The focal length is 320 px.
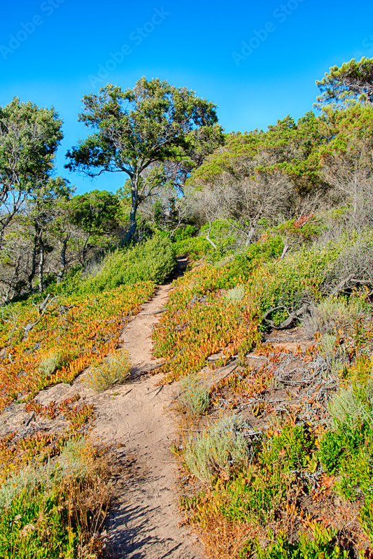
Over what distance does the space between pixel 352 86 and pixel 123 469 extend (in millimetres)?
21810

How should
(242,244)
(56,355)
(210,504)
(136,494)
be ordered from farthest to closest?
(242,244)
(56,355)
(136,494)
(210,504)

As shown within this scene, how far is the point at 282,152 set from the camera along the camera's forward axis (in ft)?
57.2

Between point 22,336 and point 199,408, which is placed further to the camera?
point 22,336

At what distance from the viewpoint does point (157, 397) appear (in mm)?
6325

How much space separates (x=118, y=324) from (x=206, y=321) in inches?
135

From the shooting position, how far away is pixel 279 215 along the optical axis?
14801 mm

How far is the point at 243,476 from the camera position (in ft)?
11.8

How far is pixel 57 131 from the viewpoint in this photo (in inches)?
778

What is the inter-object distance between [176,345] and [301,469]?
4.72m

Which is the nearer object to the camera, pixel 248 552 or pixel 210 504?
pixel 248 552

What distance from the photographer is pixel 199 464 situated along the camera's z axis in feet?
12.7

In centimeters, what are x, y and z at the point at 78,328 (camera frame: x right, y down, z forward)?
(-353, 160, 1050)

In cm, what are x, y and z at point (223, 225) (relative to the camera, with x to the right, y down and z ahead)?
(209, -301, 1773)

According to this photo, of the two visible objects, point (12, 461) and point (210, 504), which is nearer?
point (210, 504)

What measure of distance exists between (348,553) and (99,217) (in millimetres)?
22345

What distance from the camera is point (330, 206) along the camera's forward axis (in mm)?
13638

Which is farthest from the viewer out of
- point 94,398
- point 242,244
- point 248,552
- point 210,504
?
point 242,244

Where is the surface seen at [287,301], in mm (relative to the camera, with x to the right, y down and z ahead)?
(2218, 473, 6857)

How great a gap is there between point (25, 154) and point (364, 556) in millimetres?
20252

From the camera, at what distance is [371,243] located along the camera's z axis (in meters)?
6.65

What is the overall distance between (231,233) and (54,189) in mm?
10968

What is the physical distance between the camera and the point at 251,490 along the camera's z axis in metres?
3.24
